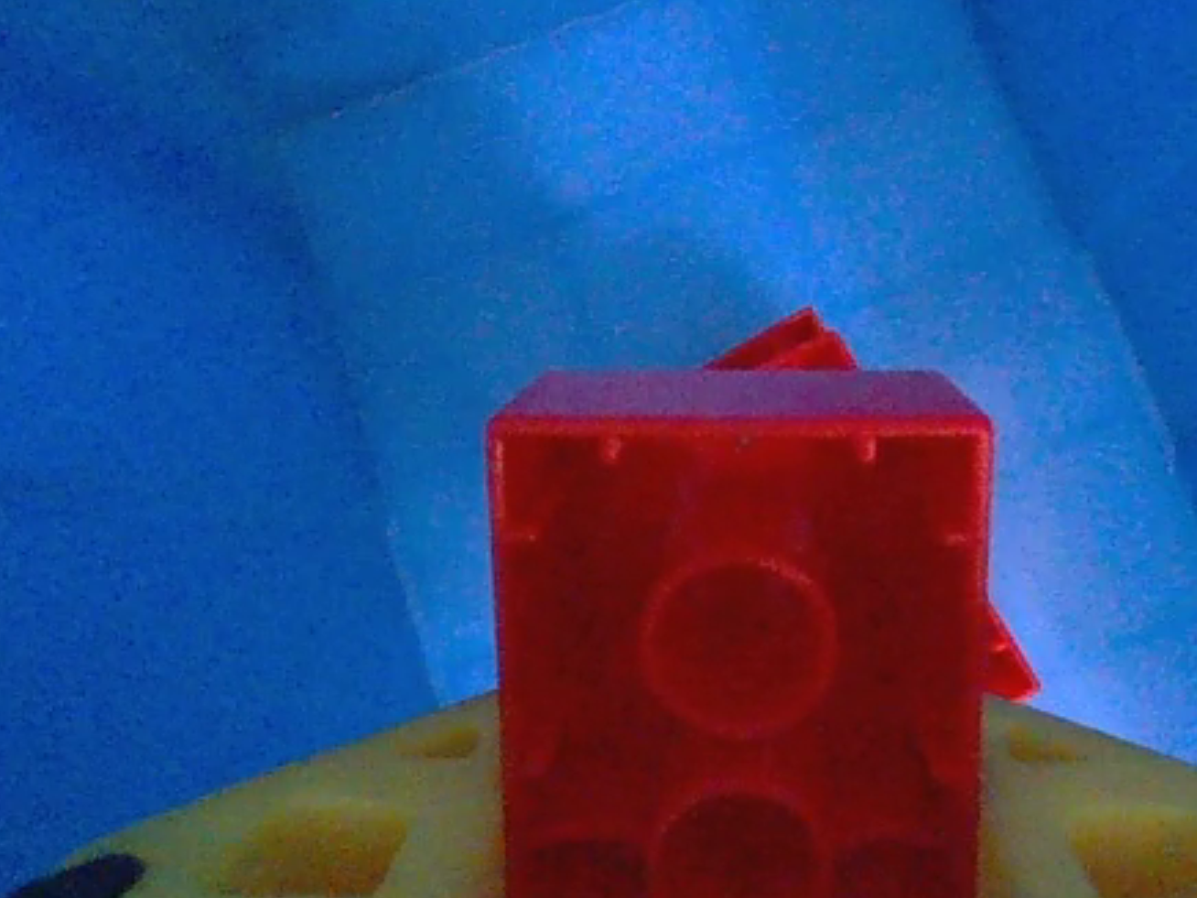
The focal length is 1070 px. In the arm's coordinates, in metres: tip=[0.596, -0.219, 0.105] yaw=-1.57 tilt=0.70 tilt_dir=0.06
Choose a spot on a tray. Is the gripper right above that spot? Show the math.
Tray: pixel (671, 113)
Spot straight below the gripper: (739, 750)
Gap right in the image ≈ -0.017 m
Gap up in the image ≈ 0.098 m
Image right, in the arm's axes = (cos(yaw), sin(yaw)) = (cos(-1.57), sin(-1.57)) = (0.001, -1.000)
Image up, in the arm's axes = (-sin(yaw), cos(yaw)) = (1.000, 0.001)
Move = gap right · image right + gap up · image up = -0.017 · (0.001, -1.000) + 0.098 · (1.000, 0.001) = (0.098, 0.017) m
Goal = tip + move = (0.596, -0.219) + (0.098, 0.017) = (0.694, -0.202) m
Distance to move = √(0.098² + 0.017²) = 0.099 m
Lined up (within 0.02 m)? 0.099 ≥ 0.02, so no
